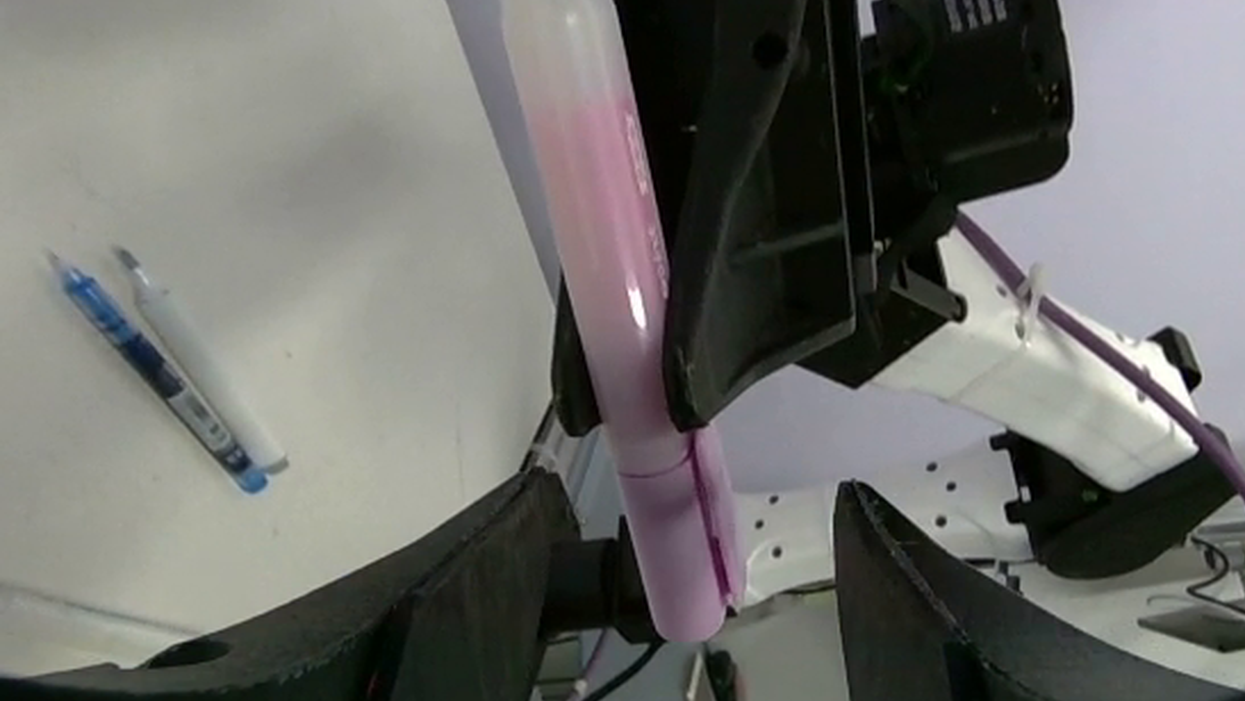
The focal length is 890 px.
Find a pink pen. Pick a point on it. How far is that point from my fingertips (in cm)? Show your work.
Where the fingertips would meet: at (689, 498), depth ≈ 14.9 cm
Pink pen: at (563, 33), depth ≈ 12.4 cm
Ahead = object depth - fingertip depth = 12.4 - 14.9 = -2.5 cm
Right of the fingertips ≈ -1.7 cm
Down from the fingertips ≈ -6.8 cm
Total distance = √(ahead² + right² + down²) = √((-2.5)² + (-1.7)² + (-6.8)²) = 7.4 cm
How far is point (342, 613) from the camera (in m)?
0.086
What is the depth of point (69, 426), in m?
0.302
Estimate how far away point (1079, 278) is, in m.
0.800
